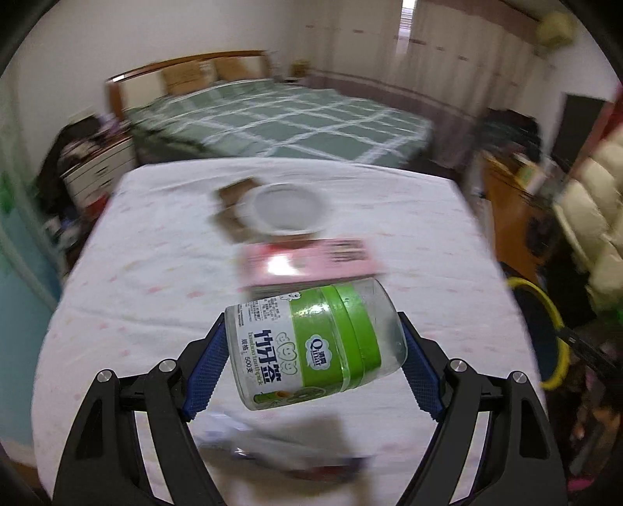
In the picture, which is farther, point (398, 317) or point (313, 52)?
point (313, 52)

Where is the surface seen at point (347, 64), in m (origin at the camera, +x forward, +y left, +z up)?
(2.286, -0.480, 2.444)

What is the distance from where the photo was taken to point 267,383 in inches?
3.00

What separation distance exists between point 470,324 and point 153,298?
1.107 feet

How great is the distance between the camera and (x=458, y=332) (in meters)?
0.206

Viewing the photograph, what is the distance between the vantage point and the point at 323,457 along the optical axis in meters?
0.129

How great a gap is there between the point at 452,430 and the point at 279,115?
4.976 ft

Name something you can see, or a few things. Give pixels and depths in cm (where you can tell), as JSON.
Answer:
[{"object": "white-clothed table", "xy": [136, 292], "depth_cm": 20.4}, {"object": "clear plastic toothpick jar", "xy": [296, 350]}, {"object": "pink box", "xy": [308, 261], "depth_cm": 20.4}, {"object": "crumpled wrapper", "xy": [273, 444], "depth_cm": 13.3}, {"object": "white round dish", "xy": [288, 210], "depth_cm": 25.3}, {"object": "bin", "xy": [557, 323]}]

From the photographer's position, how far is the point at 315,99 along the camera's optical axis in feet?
5.327

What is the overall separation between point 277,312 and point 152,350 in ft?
0.525

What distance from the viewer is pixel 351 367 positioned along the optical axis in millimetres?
81

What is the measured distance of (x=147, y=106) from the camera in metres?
1.363

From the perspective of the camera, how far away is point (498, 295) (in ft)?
0.798

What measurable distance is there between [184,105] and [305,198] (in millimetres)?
1815

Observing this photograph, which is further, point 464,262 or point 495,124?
point 495,124

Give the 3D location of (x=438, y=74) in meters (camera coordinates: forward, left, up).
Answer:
(1.825, -1.469, 2.069)

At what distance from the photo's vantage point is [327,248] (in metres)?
0.217
